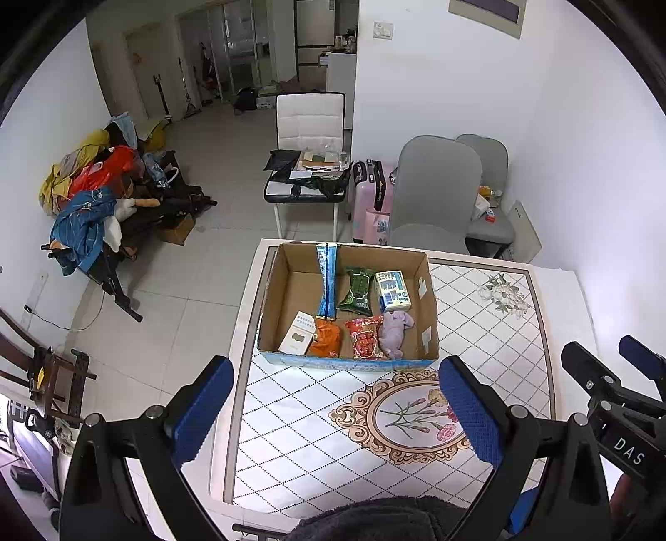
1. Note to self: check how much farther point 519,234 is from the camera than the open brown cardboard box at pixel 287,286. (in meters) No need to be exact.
0.5 m
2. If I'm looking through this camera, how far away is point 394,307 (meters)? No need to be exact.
0.5 m
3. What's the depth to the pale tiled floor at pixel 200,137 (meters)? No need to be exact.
2.5 m
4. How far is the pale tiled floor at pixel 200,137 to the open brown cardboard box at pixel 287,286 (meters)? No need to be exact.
3.1 m
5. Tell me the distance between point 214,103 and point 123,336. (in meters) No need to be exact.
4.1 m
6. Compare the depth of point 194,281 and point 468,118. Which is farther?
Point 194,281
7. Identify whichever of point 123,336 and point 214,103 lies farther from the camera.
Point 214,103
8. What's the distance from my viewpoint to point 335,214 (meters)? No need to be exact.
1.4 m
